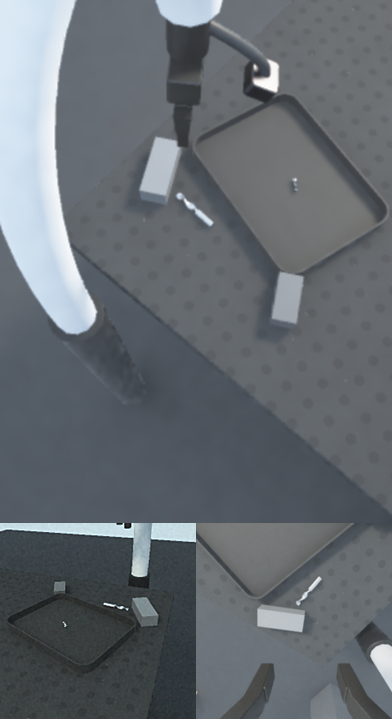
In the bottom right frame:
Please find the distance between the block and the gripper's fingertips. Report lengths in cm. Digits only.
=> 23.0
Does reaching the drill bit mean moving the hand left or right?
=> right
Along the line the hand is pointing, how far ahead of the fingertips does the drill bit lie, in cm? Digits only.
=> 23.7
